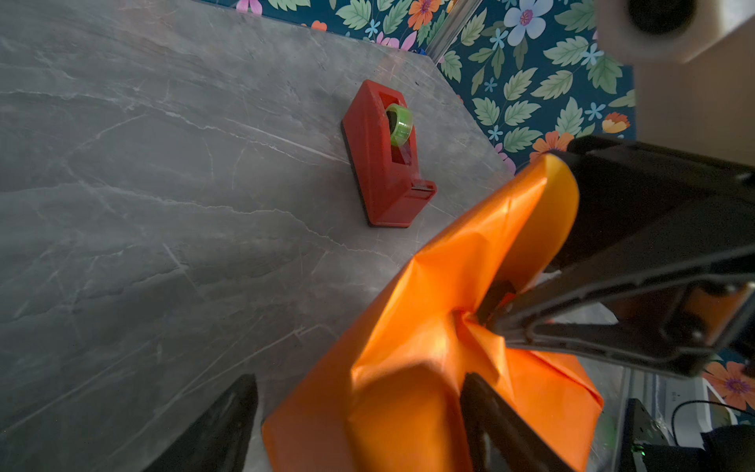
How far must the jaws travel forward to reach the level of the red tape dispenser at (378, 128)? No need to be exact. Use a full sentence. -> Along the gripper's pointing direction, the red tape dispenser at (378, 128) lies ahead of the fingertips by 10 in.
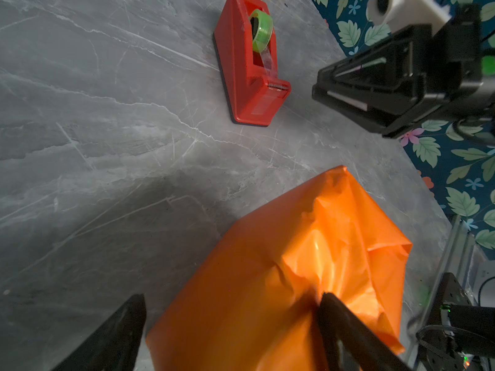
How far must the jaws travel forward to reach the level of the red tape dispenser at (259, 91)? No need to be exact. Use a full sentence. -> Along the gripper's pointing direction, the red tape dispenser at (259, 91) lies ahead of the fingertips by 8 in.
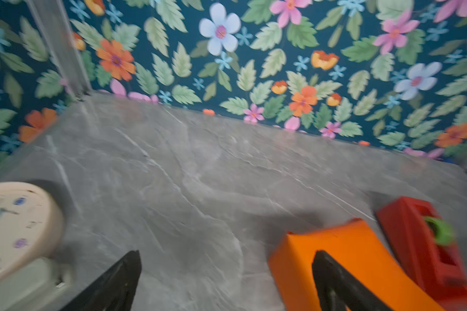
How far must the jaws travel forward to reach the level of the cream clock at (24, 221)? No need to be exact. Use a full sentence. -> Along the gripper's pointing direction, the cream clock at (24, 221) lies ahead of the fingertips by 4 in.
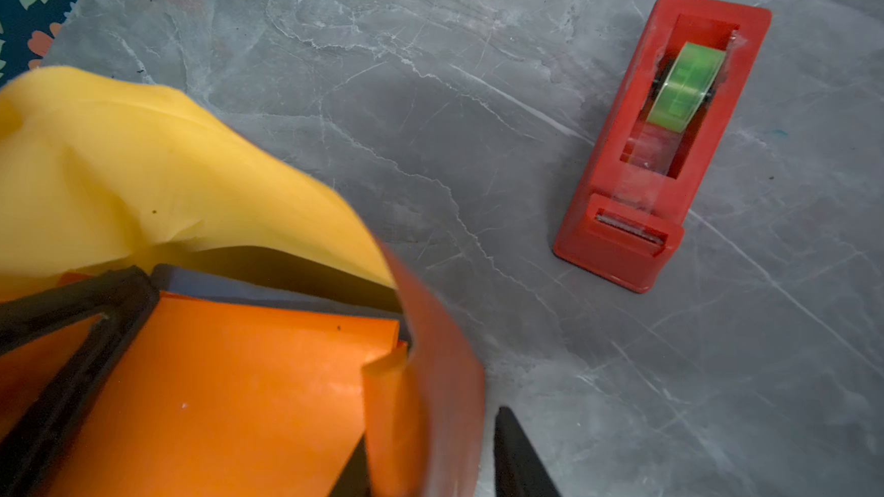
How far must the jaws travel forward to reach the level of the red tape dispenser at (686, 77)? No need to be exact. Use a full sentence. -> Along the gripper's pointing direction, the red tape dispenser at (686, 77) lies ahead of the fingertips by 5 in.
